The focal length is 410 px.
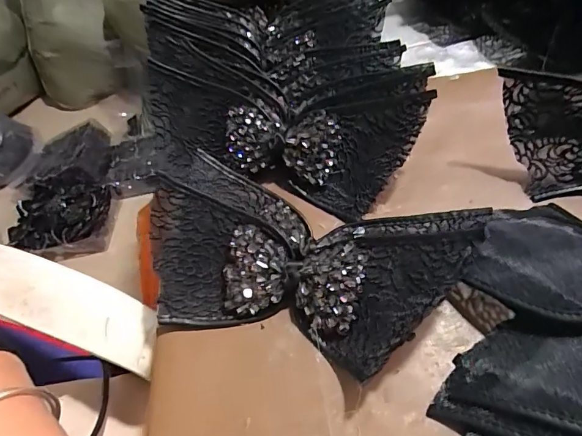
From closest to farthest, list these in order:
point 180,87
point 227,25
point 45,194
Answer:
point 180,87
point 227,25
point 45,194

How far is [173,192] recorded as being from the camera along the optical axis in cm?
28.3

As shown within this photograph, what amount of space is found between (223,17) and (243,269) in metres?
0.27

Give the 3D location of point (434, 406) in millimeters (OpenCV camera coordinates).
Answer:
(79, 104, 224)

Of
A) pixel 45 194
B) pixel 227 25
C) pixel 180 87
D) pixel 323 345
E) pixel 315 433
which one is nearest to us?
pixel 315 433

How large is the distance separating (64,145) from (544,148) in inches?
53.64

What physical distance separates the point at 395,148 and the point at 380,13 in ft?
0.48

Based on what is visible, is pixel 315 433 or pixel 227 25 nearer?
pixel 315 433

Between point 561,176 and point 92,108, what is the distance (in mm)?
1586

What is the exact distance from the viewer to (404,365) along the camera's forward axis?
0.782ft

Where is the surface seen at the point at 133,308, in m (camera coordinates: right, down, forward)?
(-0.127, 0.073, 0.336)

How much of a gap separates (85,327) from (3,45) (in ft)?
4.63

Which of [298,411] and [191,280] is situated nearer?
[298,411]

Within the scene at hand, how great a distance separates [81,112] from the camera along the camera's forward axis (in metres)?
1.54

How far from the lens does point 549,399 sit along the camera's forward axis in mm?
198

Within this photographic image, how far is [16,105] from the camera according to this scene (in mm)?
1503

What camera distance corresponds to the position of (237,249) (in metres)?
0.27

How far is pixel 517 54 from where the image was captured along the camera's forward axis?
1.286ft

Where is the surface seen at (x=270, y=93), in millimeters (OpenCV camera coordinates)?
(-17, -103, 339)

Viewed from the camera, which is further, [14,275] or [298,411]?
[14,275]

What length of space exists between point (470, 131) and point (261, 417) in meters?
0.27

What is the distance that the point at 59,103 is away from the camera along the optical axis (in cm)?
154.5

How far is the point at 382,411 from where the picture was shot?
226mm
